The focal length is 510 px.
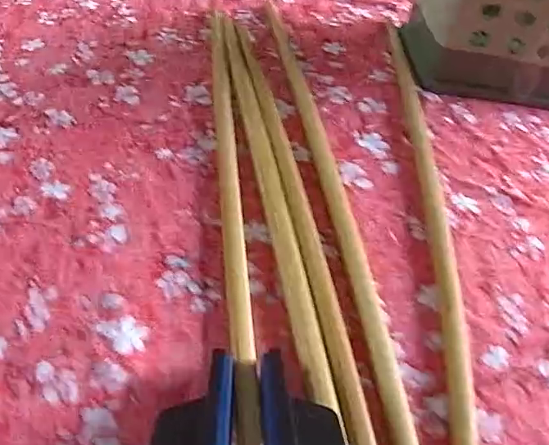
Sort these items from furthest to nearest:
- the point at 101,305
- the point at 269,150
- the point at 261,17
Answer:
the point at 261,17 → the point at 269,150 → the point at 101,305

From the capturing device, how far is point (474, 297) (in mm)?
150

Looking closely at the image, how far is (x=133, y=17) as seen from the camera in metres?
0.230

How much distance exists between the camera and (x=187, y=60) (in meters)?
0.210

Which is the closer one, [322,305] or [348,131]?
[322,305]

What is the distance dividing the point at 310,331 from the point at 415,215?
0.202 ft

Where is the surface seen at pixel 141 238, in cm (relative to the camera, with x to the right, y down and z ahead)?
(-4.1, 0.5, 15.1)

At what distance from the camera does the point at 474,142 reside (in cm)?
19.9

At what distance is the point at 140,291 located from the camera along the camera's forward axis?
0.139 m

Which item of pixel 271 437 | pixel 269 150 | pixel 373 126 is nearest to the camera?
pixel 271 437

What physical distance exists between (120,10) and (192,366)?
0.190 meters

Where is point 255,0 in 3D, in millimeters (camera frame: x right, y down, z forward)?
(-9, -118, 250)

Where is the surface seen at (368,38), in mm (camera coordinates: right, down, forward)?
(47, -91, 236)

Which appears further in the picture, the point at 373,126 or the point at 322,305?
the point at 373,126

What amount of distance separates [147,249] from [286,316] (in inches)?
1.82

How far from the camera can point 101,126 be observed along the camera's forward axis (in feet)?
0.591

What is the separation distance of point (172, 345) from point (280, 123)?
0.092 m

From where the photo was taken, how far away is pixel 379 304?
0.145 m

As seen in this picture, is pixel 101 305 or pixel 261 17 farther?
pixel 261 17

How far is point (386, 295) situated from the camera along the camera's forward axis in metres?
0.148

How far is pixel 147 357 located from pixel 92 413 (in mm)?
21

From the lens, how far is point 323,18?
0.244m

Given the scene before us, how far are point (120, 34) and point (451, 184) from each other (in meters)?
0.161
